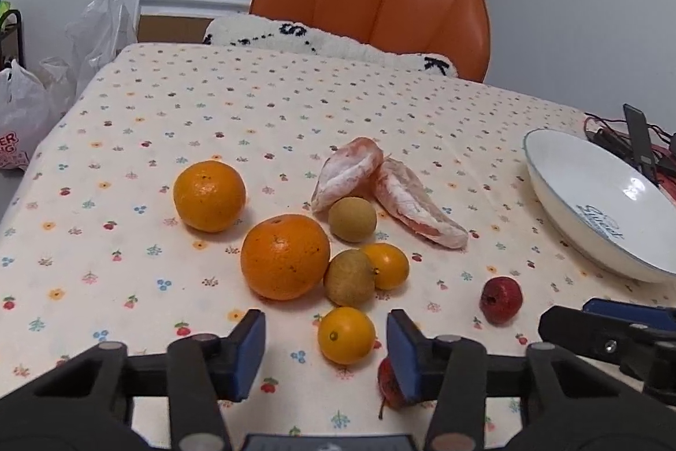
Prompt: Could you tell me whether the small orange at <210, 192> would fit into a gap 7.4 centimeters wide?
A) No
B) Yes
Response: B) Yes

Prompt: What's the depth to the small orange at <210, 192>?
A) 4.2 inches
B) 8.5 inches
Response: B) 8.5 inches

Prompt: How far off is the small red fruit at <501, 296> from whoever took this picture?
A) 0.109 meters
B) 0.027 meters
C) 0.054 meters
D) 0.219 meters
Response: D) 0.219 meters

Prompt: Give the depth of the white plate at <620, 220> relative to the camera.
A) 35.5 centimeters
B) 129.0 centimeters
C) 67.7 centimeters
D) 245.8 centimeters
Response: A) 35.5 centimeters

